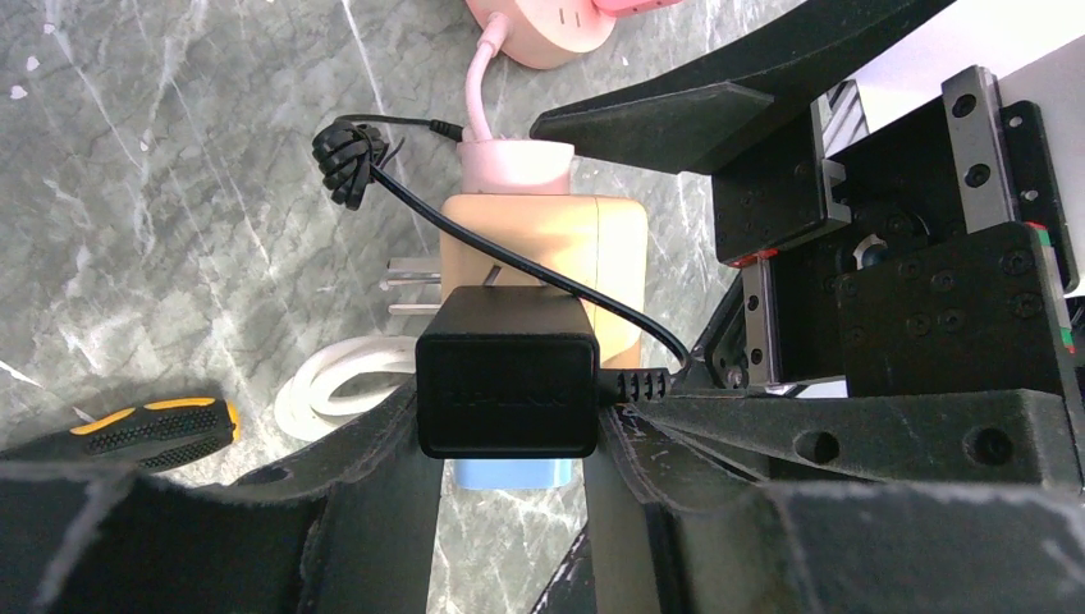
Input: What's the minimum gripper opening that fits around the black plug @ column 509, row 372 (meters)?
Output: 0.035 meters
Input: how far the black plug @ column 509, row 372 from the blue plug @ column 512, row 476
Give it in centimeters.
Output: 7.0 centimeters
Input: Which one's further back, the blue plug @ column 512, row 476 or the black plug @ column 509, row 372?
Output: the blue plug
